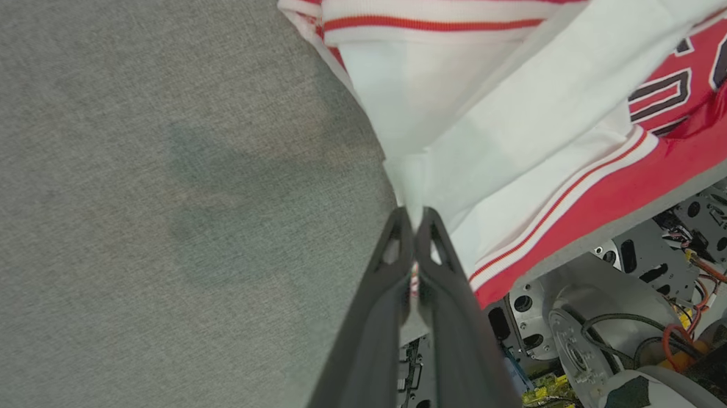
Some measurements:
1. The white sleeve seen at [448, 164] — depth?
Approx. 13.2 cm
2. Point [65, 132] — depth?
Approx. 15.9 cm
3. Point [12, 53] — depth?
Approx. 14.8 cm
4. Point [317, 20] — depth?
Approx. 15.0 cm
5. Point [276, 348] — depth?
Approx. 21.7 cm
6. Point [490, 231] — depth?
Approx. 19.9 cm
